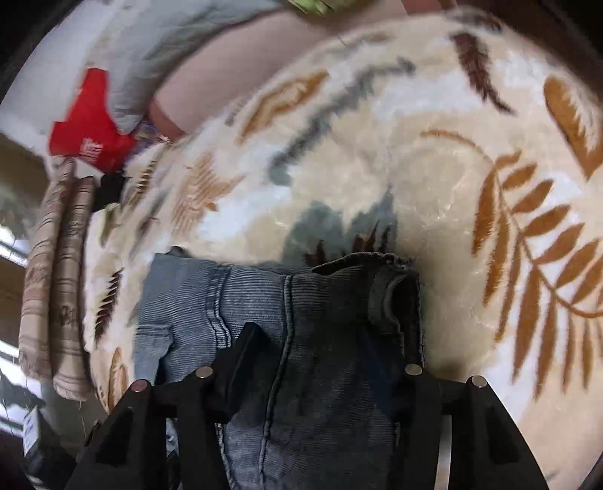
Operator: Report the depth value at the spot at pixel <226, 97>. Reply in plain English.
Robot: The spot at pixel <226, 97> sits about 41.3 cm away.
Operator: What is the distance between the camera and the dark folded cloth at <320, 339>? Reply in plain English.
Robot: Around 10.0 cm.
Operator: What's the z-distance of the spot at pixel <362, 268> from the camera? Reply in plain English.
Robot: I'd estimate 10.3 cm.
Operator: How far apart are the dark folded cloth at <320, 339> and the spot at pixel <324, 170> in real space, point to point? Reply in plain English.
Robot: Around 12.5 cm, point to point.
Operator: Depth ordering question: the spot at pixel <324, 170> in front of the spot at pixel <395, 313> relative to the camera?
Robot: No.
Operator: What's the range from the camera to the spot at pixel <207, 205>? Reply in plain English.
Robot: 24.5 cm or so.
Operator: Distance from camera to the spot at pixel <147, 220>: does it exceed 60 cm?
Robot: No.
